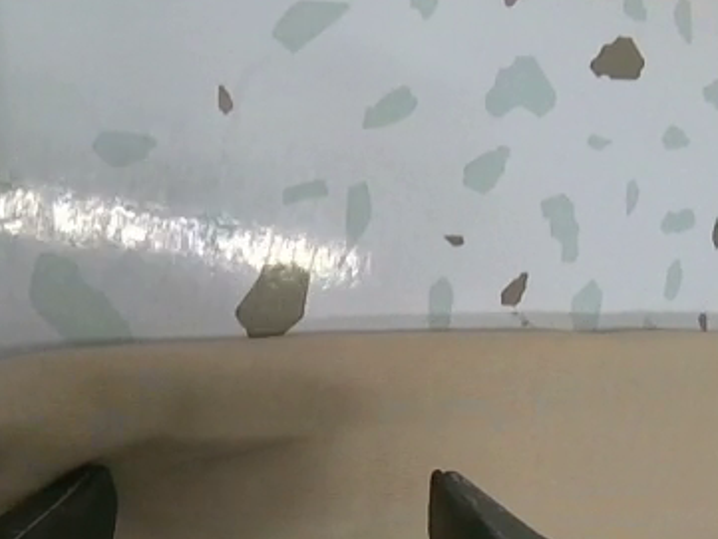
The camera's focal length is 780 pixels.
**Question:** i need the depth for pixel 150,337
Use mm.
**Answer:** 151 mm

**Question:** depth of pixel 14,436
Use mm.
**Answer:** 136 mm

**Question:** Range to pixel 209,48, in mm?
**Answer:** 155 mm

